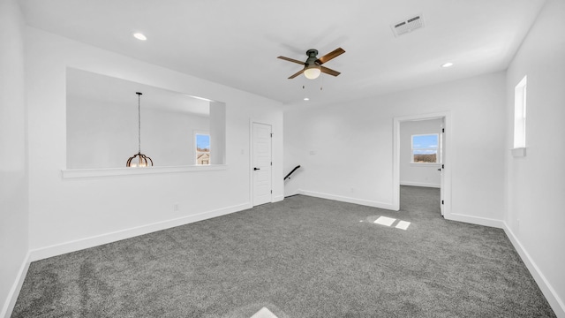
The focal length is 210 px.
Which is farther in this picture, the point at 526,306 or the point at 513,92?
the point at 513,92

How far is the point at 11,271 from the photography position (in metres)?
1.77

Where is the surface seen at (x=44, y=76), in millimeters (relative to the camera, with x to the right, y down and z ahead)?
(-2864, -994, 2539)

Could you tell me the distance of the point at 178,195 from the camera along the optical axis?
3.78 metres

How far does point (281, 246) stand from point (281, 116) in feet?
12.3

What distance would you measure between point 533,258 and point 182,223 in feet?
15.3

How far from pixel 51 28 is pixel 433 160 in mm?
10044

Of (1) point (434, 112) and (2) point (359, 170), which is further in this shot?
(2) point (359, 170)

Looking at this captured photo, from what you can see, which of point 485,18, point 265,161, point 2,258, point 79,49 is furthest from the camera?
point 265,161

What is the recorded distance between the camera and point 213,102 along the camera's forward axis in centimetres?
473

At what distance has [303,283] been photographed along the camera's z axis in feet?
6.70

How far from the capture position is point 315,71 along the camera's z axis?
109 inches

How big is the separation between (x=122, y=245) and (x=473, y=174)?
19.2 feet

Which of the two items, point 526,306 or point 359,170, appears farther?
point 359,170

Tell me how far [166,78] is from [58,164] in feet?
6.25

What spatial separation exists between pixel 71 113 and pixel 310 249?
22.4 feet

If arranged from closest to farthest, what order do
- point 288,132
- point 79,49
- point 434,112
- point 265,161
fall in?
point 79,49, point 434,112, point 265,161, point 288,132

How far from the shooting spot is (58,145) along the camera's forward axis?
8.61ft

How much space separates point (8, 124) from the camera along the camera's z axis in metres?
1.77

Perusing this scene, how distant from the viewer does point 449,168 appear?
4051mm

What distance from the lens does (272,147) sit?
5516 millimetres

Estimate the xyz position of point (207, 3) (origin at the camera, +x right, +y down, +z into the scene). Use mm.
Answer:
(-721, -1496, 2037)

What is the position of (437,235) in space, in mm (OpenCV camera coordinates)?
(2395, 1180, 3260)
